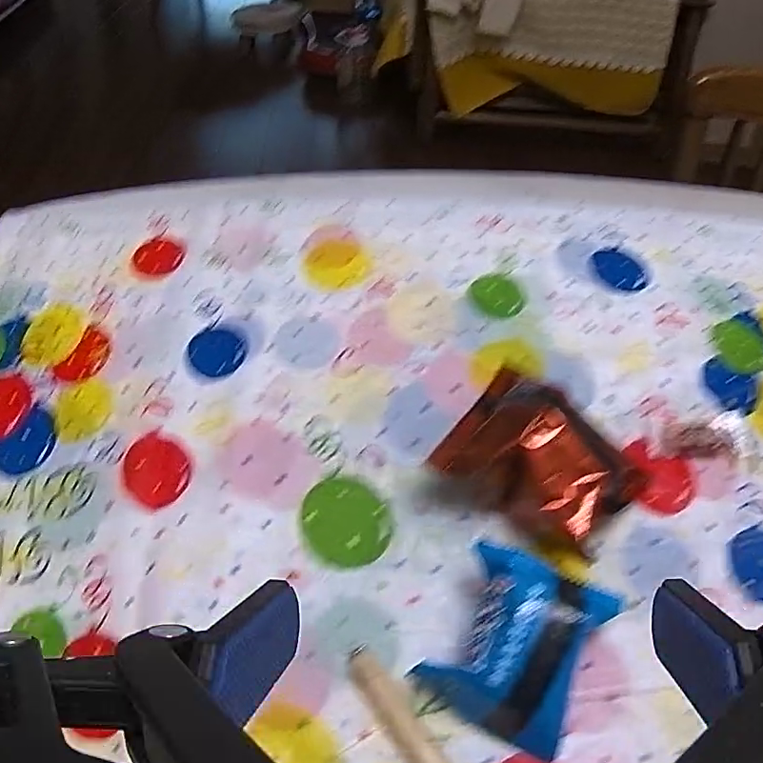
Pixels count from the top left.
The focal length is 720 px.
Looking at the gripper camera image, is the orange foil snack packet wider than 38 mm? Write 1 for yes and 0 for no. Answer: 1
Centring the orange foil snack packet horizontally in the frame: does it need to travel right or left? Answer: left
